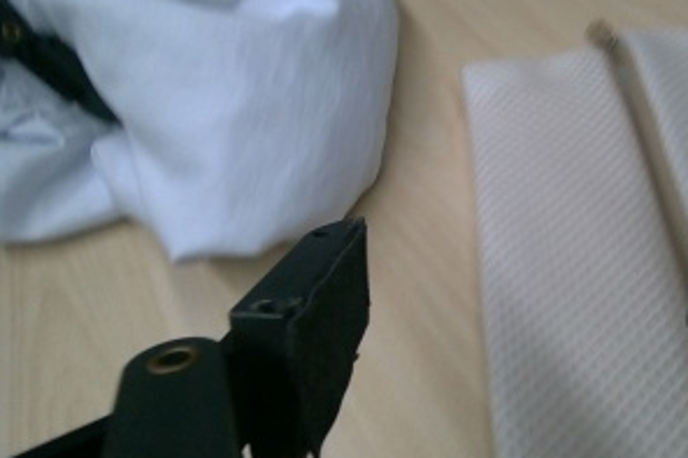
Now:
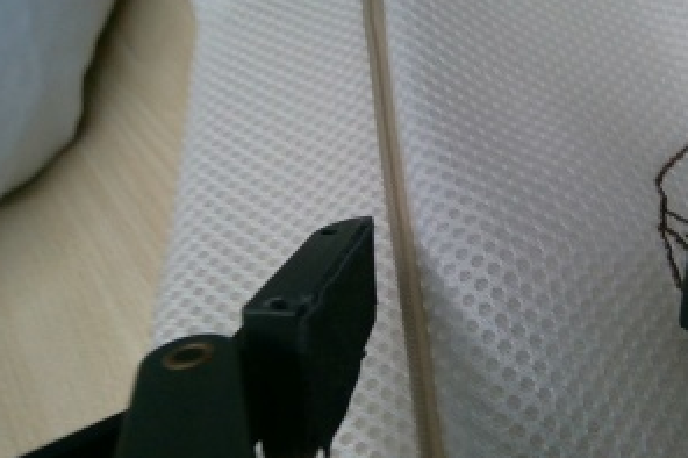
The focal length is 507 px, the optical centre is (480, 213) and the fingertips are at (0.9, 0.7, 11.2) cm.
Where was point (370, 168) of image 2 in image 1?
[633, 227]
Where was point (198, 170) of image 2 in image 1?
[489, 219]
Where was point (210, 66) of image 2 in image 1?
[484, 139]
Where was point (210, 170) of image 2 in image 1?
[498, 219]
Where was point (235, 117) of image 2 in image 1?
[510, 179]
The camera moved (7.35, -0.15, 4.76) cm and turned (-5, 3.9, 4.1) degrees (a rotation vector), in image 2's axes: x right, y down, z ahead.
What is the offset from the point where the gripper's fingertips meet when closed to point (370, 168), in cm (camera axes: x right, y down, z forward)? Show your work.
Match in image 1: (633, 227)
Lens distortion: small
Corrected for the turn = (633, 227) rotated by (5, -3.9, -4.1) degrees = (595, 173)
Disparity in x = 595 - 370 = 225 px
Pixels from centre = 595 - 480 = 115 px
Depth = (focal length * move right - pixels from centre * move ahead) / disparity = (507 * 7.35 - 115 * 4.76) / 225 = (3726.45 - 547.4) / 225 = 3179.05 / 225 = 14.1 cm
Right of the camera = (x - centre x) * depth / focal length = (370 - 480) * 14.1 / 507 = -3.1 cm
Down from the camera = (y - centre y) * depth / focal length = (168 - 213) * 14.1 / 507 = -1.3 cm
From the fingertips = (right, down, depth) - fingertips = (-3.1, -1.3, 14.1) - (0.9, 0.7, 11.2) = (-4.0, -2.0, 2.9) cm
If I closed now, would that point be between the fingertips? no
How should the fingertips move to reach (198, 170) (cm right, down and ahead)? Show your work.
Match in image 1: (489, 219)
Lens distortion: small
Corrected for the turn = (489, 219) rotated by (5, -3.9, -4.1) degrees = (453, 175)
Disparity in x = 453 - 198 = 255 px
Pixels from centre = 453 - 480 = -27 px
Depth = (focal length * move right - pixels from centre * move ahead) / disparity = (507 * 7.35 - (-27) * 4.76) / 255 = (3726.45 - (-128.52)) / 255 = 3854.97 / 255 = 15.1 cm
Right of the camera = (x - centre x) * depth / focal length = (198 - 480) * 15.1 / 507 = -8.4 cm
Down from the camera = (y - centre y) * depth / focal length = (170 - 213) * 15.1 / 507 = -1.3 cm
From the fingertips = (right, down, depth) - fingertips = (-8.4, -1.3, 15.1) - (0.9, 0.7, 11.2) = (-9.3, -2.0, 3.9) cm
If I closed now, would that point be between the fingertips? no
